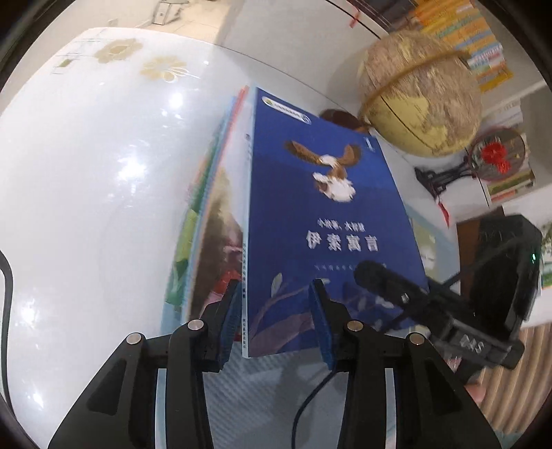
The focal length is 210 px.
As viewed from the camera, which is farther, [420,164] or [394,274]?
[420,164]

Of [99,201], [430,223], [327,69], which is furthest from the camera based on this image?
[430,223]

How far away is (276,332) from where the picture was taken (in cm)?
12.1

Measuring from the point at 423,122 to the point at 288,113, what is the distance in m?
0.151

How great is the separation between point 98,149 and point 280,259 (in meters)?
0.205

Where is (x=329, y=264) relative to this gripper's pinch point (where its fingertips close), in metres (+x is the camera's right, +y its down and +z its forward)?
(0.043, -0.010, 0.023)

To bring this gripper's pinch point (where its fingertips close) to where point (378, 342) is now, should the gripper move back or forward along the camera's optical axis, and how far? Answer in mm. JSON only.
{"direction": "back", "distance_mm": 66}

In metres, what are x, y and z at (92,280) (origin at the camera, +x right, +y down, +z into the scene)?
(-0.150, 0.041, 0.126)

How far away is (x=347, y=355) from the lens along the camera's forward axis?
0.207ft

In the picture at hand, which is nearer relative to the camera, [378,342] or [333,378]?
[378,342]

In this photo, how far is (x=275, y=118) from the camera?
7.09 inches

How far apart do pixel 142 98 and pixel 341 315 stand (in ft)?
0.923

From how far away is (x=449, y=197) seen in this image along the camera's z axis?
1.758ft

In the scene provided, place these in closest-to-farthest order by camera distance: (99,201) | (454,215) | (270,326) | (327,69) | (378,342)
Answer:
(378,342) → (270,326) → (99,201) → (327,69) → (454,215)

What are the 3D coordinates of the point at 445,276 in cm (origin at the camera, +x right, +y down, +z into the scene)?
(47.0, 12.2, 42.3)

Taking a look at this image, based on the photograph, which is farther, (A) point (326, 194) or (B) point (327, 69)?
(B) point (327, 69)

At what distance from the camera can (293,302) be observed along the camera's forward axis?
0.133 meters

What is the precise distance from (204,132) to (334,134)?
0.145 metres

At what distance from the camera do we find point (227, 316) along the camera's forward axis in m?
0.085

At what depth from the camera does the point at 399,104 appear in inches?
6.69

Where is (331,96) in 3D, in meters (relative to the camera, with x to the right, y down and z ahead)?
(0.114, -0.262, 0.342)

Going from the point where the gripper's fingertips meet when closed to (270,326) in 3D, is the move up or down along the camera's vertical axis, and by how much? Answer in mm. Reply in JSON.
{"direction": "down", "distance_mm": 24}

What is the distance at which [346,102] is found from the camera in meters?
0.347

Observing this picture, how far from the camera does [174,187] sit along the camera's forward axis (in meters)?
0.180

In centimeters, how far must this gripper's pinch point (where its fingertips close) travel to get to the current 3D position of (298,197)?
7.2

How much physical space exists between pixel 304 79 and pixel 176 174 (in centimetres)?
30.0

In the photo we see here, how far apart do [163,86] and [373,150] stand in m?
0.279
